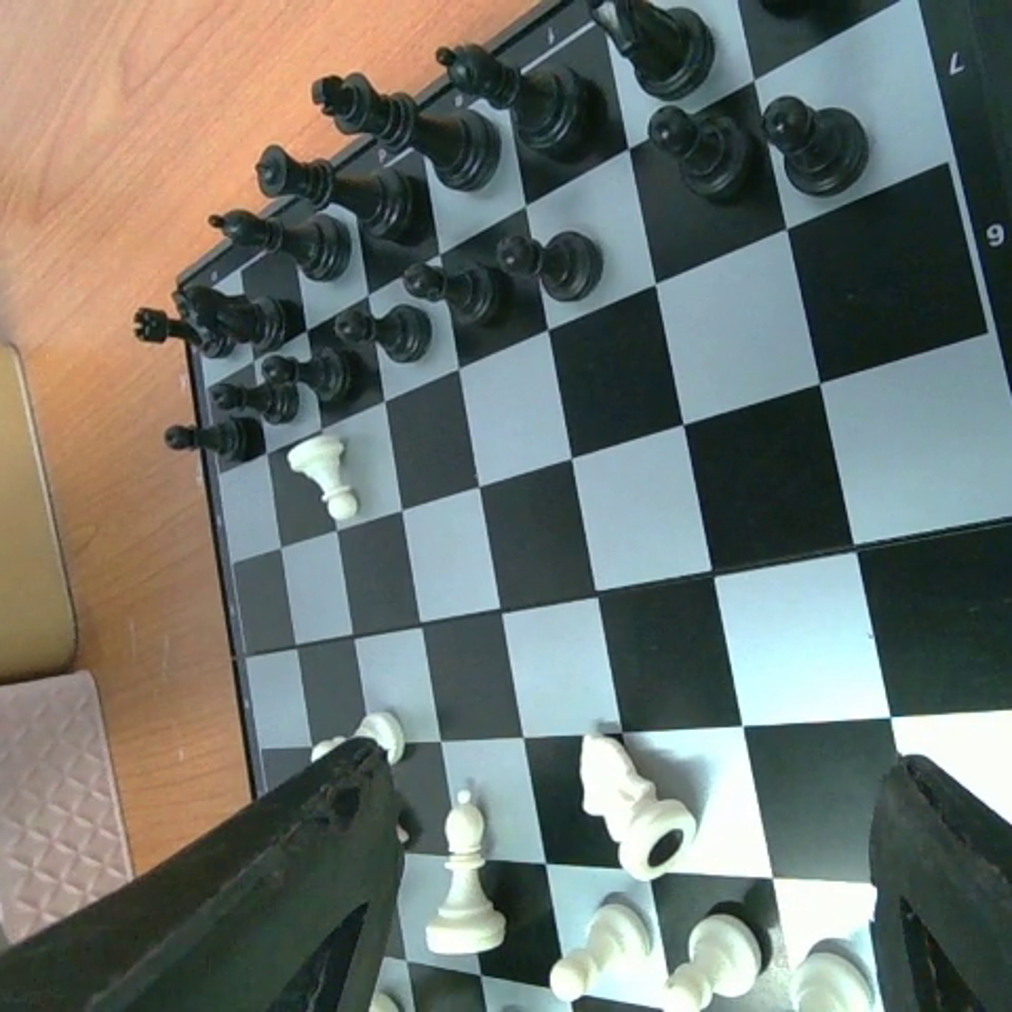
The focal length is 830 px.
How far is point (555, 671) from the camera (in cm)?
20.1
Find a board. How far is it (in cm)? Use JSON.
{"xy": [774, 511], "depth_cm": 16.6}
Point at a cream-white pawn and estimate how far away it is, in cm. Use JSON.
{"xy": [616, 939], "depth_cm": 18.4}
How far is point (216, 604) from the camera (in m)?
0.326
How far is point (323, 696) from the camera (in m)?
0.257
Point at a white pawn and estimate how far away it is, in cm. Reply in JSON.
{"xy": [317, 458], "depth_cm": 23.5}
